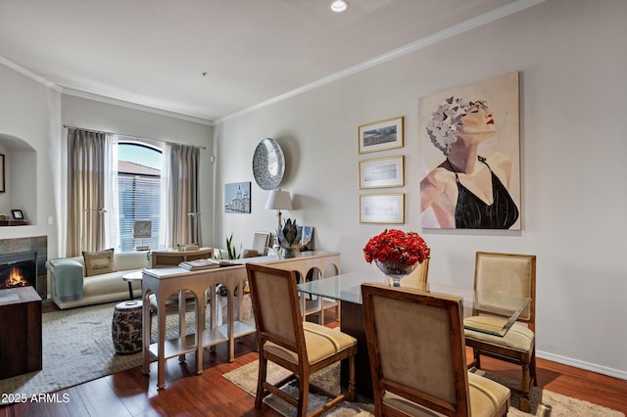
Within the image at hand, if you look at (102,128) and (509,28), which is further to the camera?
(102,128)

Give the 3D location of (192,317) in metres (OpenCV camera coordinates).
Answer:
(-1.46, 1.32, 4.10)

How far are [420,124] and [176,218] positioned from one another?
4.64 meters

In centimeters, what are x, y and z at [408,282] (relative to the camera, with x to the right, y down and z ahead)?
(79, 62, 284)

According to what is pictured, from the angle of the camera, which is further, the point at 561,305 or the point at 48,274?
the point at 48,274

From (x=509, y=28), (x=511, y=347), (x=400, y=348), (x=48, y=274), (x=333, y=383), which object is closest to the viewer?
(x=400, y=348)

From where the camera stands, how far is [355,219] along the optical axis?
167 inches

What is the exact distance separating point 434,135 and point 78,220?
515 centimetres

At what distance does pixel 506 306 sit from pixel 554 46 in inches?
86.3

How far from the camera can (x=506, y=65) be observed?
119 inches

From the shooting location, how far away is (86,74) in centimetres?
451

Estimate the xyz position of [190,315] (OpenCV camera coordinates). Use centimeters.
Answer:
(-152, 133, 420)

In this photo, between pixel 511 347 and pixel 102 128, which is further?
pixel 102 128

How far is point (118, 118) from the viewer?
18.3 feet

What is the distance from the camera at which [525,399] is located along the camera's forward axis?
2.14 metres

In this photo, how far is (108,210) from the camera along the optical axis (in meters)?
5.50

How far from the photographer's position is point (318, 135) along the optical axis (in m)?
4.72

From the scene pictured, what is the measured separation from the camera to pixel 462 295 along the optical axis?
2.42 metres

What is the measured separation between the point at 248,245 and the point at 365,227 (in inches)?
101

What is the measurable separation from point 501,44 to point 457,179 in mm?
1253

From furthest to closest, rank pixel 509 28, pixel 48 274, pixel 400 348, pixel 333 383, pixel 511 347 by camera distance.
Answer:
pixel 48 274 → pixel 509 28 → pixel 333 383 → pixel 511 347 → pixel 400 348

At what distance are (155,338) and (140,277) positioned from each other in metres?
0.97

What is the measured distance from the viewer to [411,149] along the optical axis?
3.68 metres
